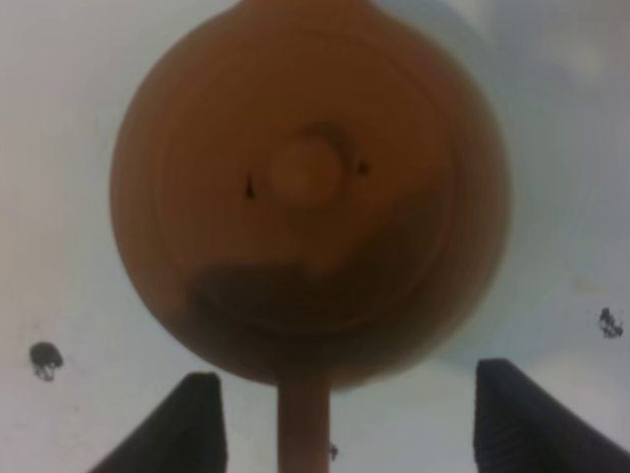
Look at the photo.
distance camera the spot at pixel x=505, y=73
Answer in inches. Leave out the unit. 7.1
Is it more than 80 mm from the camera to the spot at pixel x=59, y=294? yes
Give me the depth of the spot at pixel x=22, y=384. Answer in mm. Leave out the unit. 180
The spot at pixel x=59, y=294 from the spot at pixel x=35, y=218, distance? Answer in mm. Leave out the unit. 23
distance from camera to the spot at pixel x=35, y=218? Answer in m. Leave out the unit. 0.181
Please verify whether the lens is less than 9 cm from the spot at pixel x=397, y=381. no
